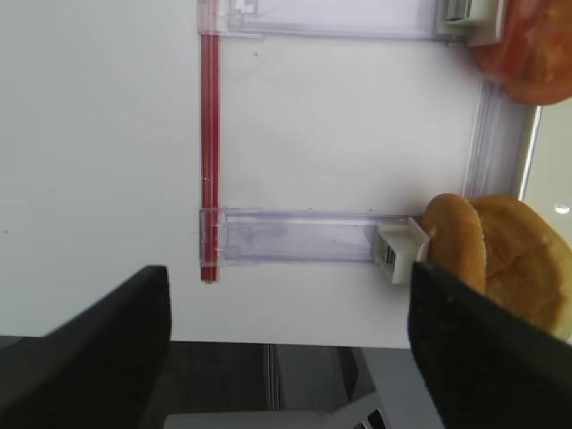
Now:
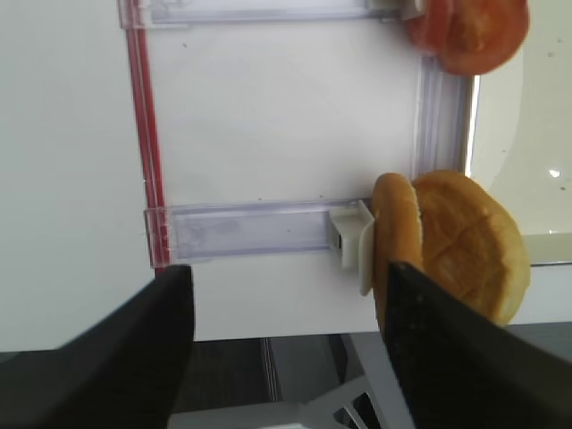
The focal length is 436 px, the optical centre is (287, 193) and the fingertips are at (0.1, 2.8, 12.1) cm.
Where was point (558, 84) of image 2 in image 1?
out of view
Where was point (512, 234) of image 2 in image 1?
[569, 264]
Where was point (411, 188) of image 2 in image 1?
[473, 210]
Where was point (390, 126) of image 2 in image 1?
[445, 148]
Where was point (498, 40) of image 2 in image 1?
[568, 74]
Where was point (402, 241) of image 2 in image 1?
[468, 262]
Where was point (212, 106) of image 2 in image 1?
[275, 114]
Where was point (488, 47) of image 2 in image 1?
[557, 80]
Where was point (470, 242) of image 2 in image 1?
[526, 268]
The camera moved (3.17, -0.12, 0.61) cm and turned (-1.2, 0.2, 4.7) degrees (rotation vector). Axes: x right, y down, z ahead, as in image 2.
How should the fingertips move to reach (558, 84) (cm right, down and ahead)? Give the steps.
Match in image 1: out of view, so can't triangulate
Estimated depth ≈ 26.3 cm
Right of the camera ≈ 16.1 cm
Down from the camera ≈ -6.5 cm
Offset = (right, down, depth) − fingertips = (16.1, -6.5, 26.3) − (0.1, 2.8, 12.1) = (16.0, -9.3, 14.2) cm
Would closing now pinch that exact spot? no
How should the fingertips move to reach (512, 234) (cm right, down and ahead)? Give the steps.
Match in image 1: (569, 264)
Lens distortion: small
Corrected for the turn = (569, 264) rotated by (1.2, -0.2, -4.7) degrees = (571, 231)
Parallax in x = 571 − 512 = 59 px
Pixels from centre = 571 − 287 = 284 px
Depth = (focal length × move right − pixels from centre × move ahead) ÷ parallax = (436 × 3.17 − 284 × 0.61) ÷ 59 = (1382.12 − 173.24) ÷ 59 = 1208.88 ÷ 59 = 20.5 cm
Right of the camera ≈ 10.4 cm
Down from the camera ≈ 1.9 cm
Offset = (right, down, depth) − fingertips = (10.4, 1.9, 20.5) − (0.1, 2.8, 12.1) = (10.3, -0.9, 8.4) cm
Would closing now pinch that exact spot? no
